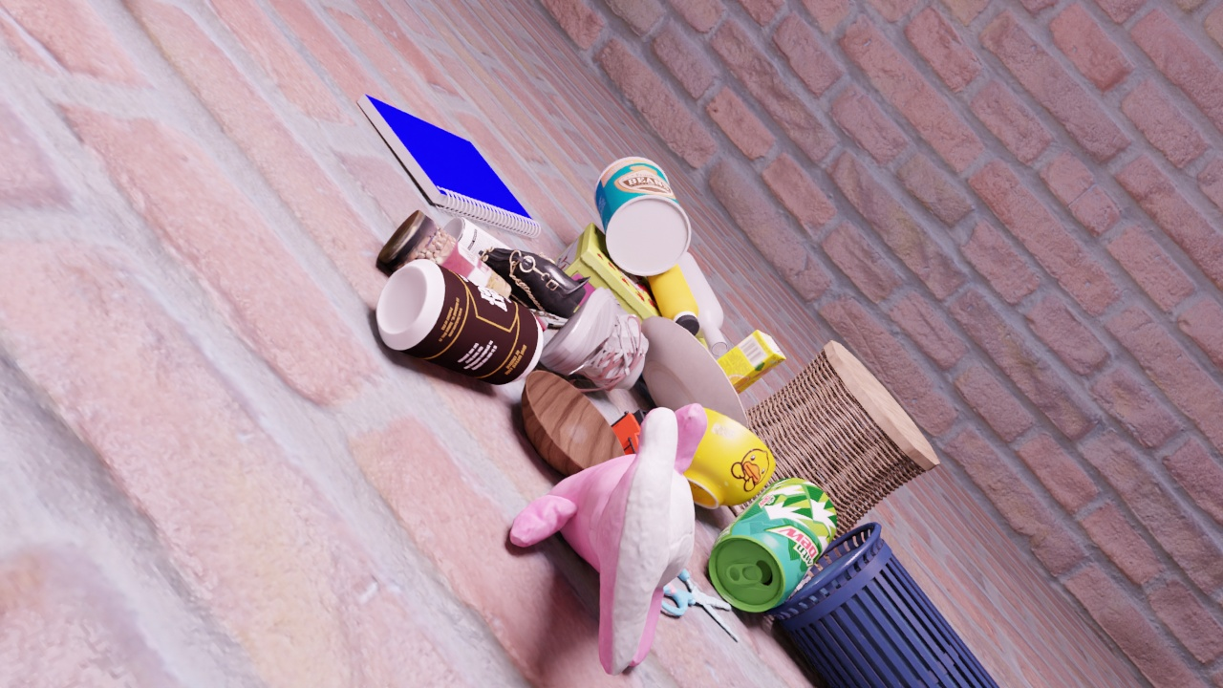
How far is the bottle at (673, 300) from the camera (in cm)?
104.9
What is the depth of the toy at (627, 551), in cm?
60.7
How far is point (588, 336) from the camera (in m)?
0.843
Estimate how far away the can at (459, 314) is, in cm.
69.7
